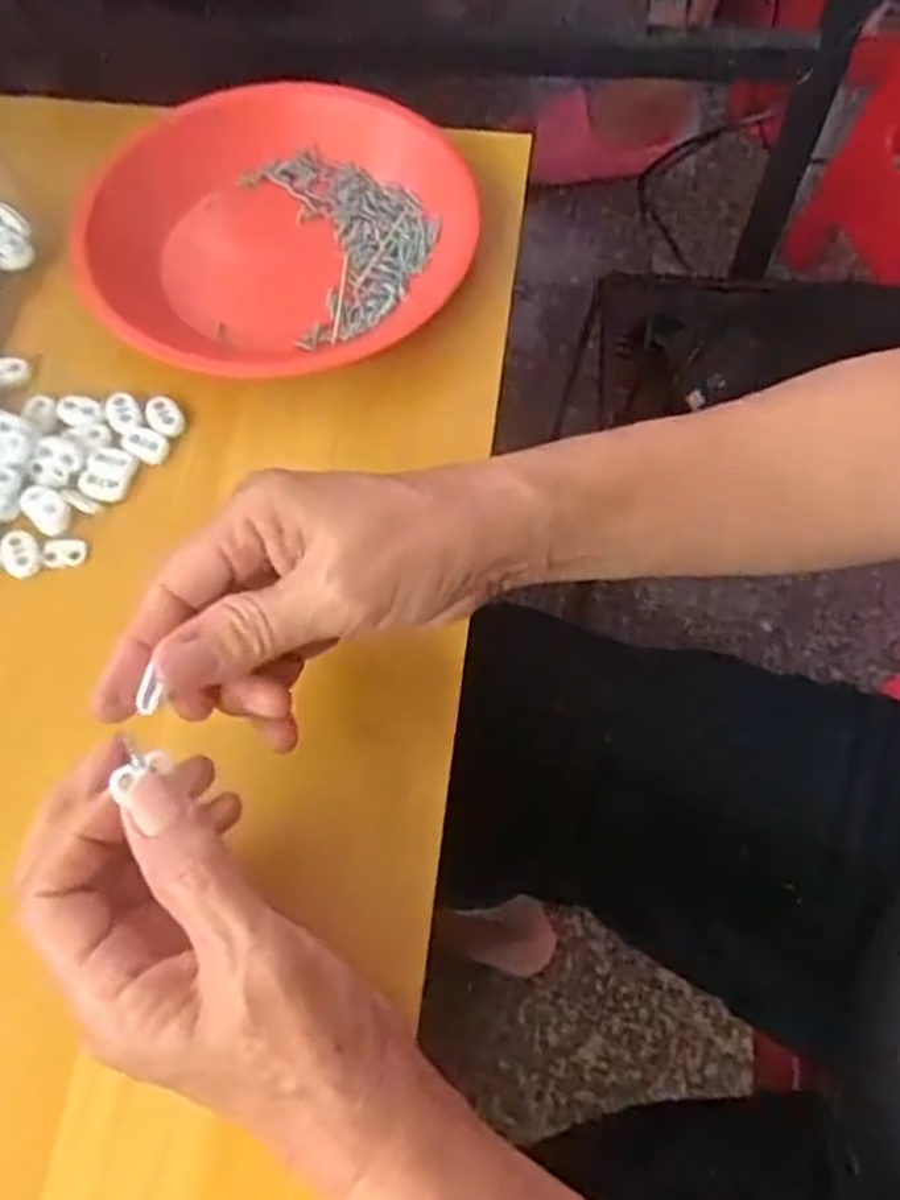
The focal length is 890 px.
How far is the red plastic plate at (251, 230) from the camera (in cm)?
45.4
